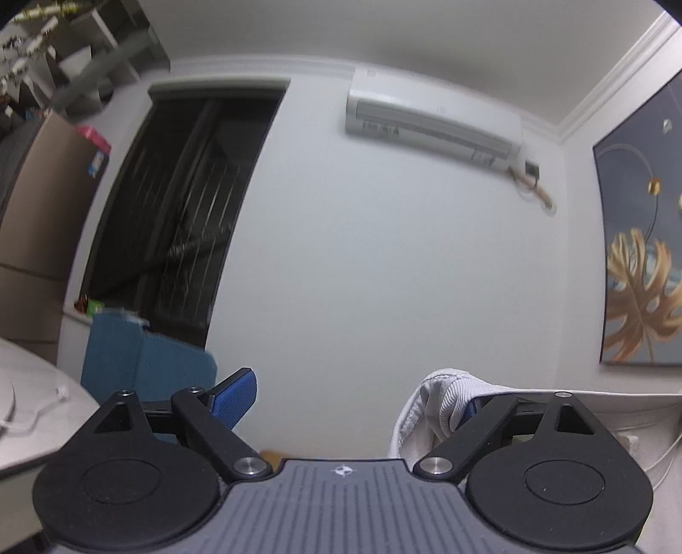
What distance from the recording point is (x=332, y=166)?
1295 millimetres

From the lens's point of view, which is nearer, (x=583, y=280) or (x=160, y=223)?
(x=583, y=280)

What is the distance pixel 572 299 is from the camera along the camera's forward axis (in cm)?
117.1

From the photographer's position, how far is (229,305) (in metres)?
1.22

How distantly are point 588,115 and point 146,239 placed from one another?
2420mm

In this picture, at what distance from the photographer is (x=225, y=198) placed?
1.40 metres

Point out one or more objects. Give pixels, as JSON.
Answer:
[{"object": "white garment", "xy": [443, 405]}]

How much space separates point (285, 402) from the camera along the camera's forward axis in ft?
3.83

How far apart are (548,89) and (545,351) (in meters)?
1.33

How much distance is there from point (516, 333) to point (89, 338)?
1.92 metres

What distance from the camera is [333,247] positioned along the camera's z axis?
1.25 metres

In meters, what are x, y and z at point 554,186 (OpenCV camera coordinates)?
(1.071, -0.569, 1.290)

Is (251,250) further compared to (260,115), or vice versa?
(260,115)

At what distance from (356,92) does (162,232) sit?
43.99 inches

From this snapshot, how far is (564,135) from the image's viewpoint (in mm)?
1306

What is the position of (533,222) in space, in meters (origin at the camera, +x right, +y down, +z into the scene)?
(0.886, -0.354, 1.267)

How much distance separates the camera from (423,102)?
1128 mm
